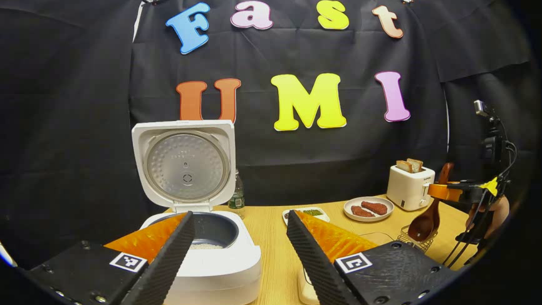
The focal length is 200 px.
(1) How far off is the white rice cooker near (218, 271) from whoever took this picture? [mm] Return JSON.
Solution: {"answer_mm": 210}
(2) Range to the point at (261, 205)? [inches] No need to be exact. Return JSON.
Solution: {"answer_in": 38}
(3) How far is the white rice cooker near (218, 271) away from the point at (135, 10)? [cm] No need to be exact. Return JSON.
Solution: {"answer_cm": 140}
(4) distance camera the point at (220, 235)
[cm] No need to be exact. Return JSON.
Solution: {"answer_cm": 43}
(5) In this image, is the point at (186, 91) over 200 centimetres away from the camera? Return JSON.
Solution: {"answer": false}
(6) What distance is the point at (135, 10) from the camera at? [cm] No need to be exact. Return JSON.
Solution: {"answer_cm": 67}
